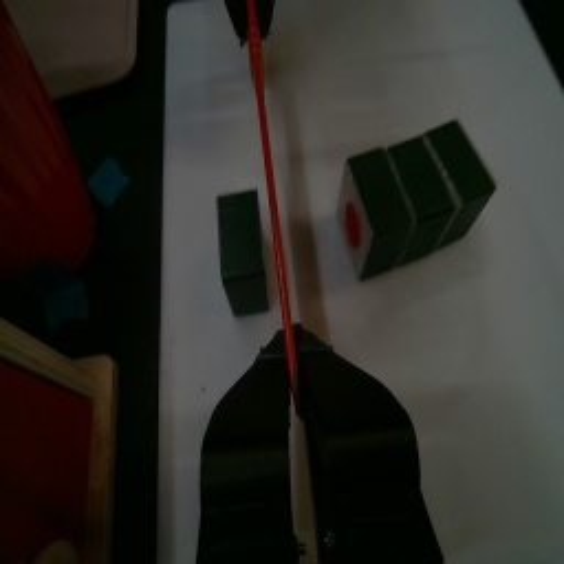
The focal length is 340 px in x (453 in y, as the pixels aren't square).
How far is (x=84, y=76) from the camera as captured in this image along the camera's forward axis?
0.248 m

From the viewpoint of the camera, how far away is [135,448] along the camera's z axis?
0.546 ft

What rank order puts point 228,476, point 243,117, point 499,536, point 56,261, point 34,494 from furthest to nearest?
point 243,117 → point 56,261 → point 499,536 → point 34,494 → point 228,476

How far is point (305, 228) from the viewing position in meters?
0.202

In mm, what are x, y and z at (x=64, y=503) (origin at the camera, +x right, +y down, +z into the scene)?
(-92, 68, 142)

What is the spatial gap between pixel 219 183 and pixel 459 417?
0.167 metres

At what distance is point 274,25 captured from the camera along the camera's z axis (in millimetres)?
258

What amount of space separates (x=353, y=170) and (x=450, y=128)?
0.056m

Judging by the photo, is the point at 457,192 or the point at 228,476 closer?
the point at 228,476

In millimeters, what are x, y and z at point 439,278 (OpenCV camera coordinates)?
(88, -4, 189)

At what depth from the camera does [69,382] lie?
154 millimetres

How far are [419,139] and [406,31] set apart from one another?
0.380 ft

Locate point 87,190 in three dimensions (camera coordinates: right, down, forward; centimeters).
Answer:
(-11.7, -4.4, 20.3)

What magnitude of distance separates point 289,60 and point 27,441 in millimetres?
228

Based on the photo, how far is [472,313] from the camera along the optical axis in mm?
182

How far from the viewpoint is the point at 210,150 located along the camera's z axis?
22.2 cm

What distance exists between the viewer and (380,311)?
18.4 centimetres

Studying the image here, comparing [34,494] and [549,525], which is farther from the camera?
[549,525]

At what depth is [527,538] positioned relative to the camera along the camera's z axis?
0.150 m

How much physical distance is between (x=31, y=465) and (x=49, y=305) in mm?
86

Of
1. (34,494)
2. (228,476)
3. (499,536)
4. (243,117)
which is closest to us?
(228,476)

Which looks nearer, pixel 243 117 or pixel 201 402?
pixel 201 402

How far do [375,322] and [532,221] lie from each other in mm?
108
